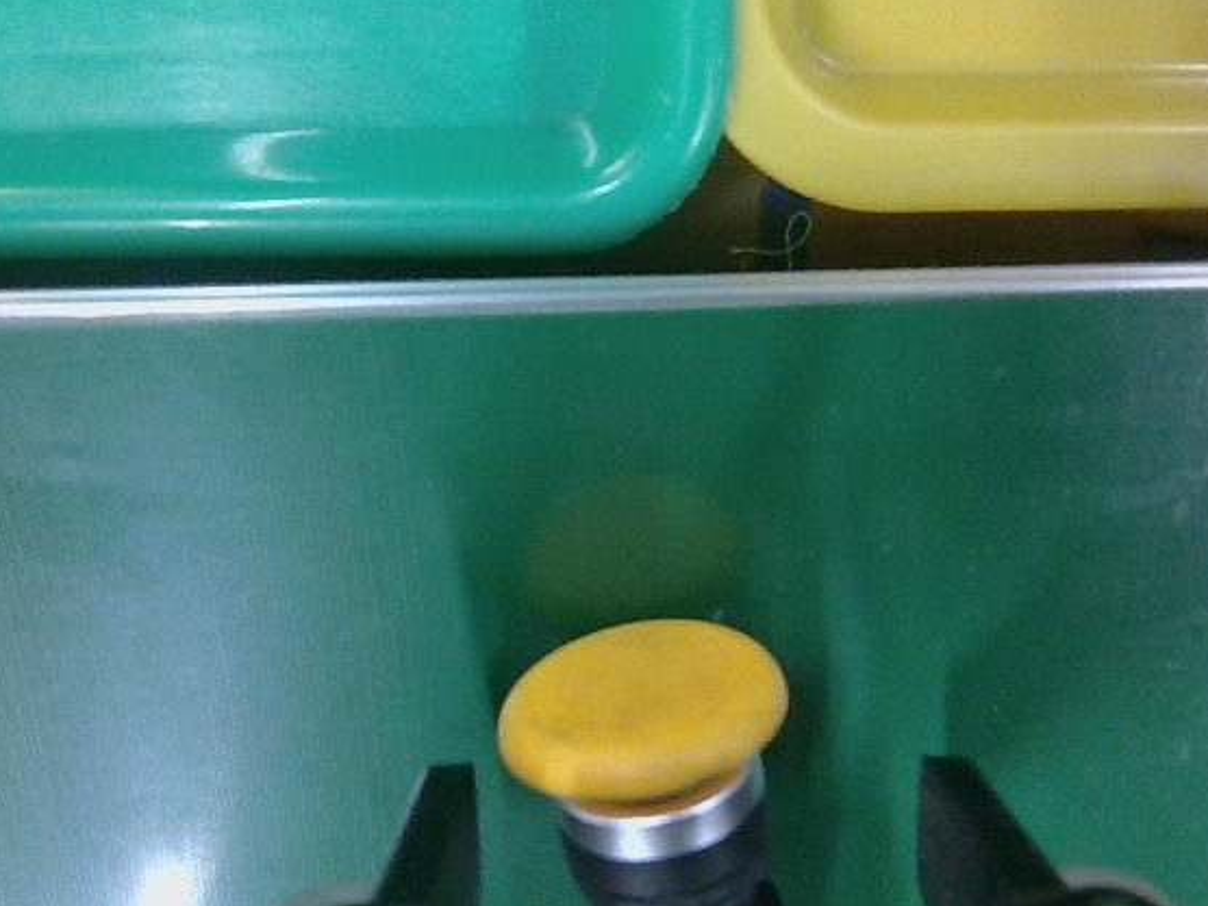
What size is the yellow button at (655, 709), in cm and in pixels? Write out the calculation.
Actual size ≈ 4.0 cm
Endpoints: (500, 741), (784, 684)
Apparent size = √((784 - 500)² + (741 - 684)²) = 290 px
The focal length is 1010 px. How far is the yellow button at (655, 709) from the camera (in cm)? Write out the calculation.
Distance from the camera = focal length · actual size / apparent size = 1010 · 4.0 / 290 = 13.9 cm
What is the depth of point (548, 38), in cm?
18.6
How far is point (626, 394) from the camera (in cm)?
14.3
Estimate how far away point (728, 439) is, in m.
0.14
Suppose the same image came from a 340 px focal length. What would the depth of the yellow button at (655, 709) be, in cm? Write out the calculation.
Distance from the camera = focal length · actual size / apparent size = 340 · 4.0 / 290 = 4.7 cm
